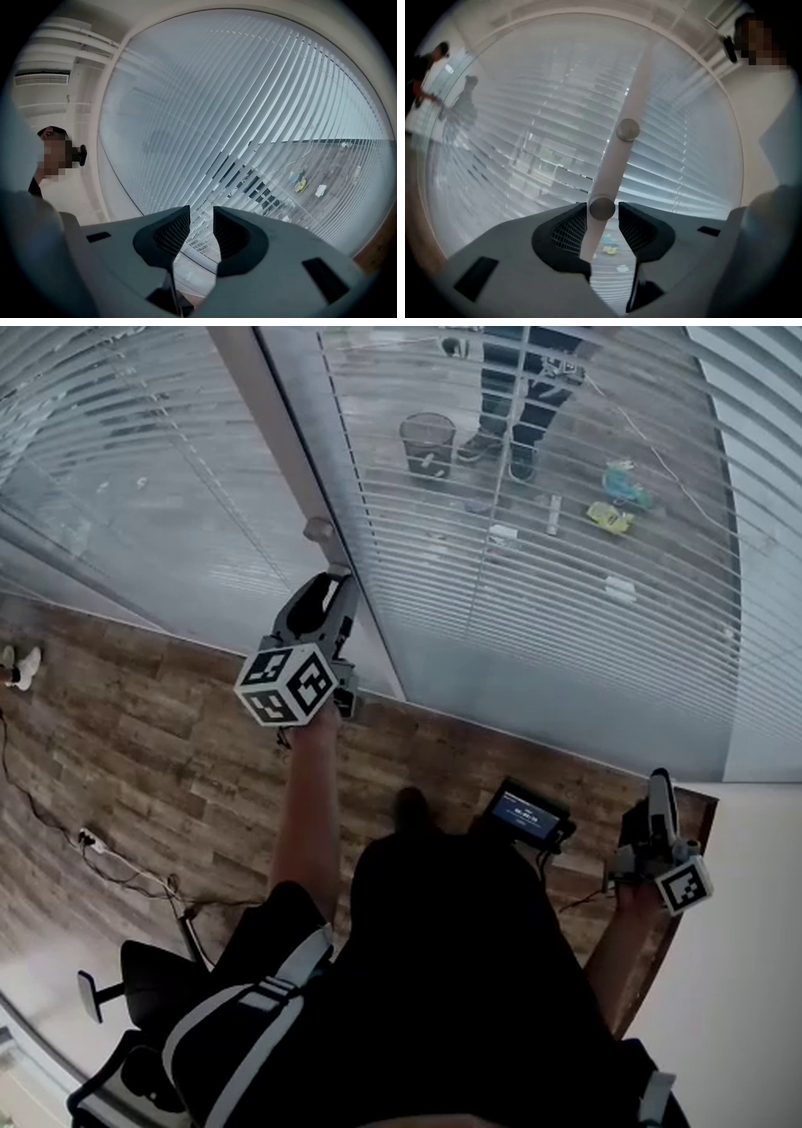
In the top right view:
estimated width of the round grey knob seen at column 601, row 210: 2.8 cm
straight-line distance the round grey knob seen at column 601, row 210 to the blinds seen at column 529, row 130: 16.6 cm
